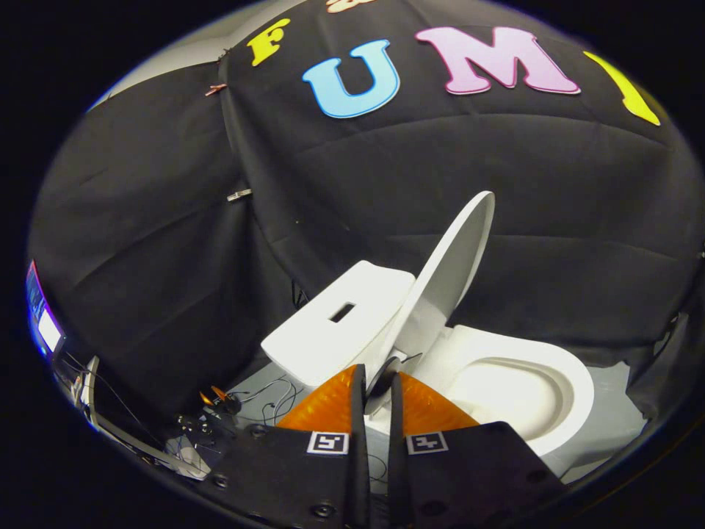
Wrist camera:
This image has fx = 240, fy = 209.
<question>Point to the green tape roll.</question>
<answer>Not in the image.</answer>
